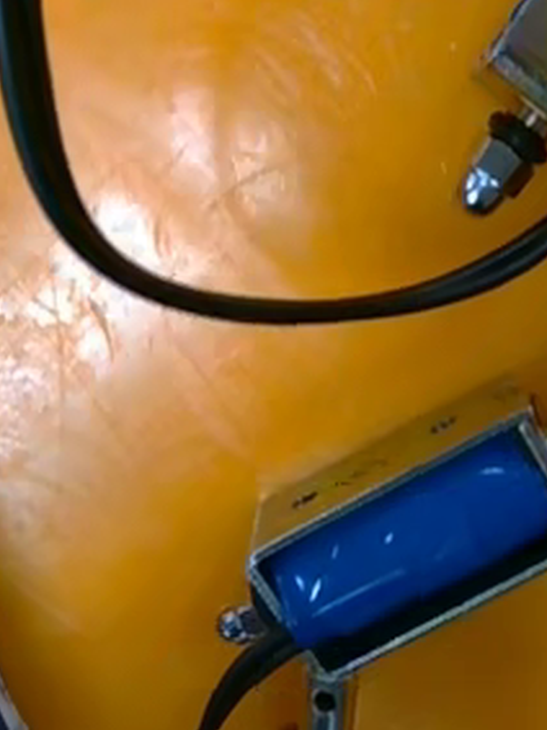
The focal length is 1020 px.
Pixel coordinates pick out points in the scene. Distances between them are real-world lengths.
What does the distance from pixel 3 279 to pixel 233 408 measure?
0.03m

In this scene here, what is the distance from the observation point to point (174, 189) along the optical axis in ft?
0.33

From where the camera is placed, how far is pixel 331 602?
94 millimetres

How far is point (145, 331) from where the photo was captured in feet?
0.34

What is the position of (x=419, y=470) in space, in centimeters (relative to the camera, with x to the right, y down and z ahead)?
(1.3, 1.0, 9.2)

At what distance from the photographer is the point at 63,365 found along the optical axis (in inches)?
4.13

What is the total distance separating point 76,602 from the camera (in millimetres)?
110

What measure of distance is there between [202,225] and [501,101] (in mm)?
30

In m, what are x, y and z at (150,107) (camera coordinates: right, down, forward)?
(-0.011, -0.024, 0.099)

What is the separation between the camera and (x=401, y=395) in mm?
102

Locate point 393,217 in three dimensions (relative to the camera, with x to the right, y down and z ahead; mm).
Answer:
(12, -14, 99)

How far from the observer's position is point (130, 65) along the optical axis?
0.10 metres

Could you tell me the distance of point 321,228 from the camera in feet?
0.33

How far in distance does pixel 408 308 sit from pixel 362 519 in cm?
2.0

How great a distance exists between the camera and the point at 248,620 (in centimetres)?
10.4

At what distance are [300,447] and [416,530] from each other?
0.057 ft

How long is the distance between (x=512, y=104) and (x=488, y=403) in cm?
2.7

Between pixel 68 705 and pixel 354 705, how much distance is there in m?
0.03
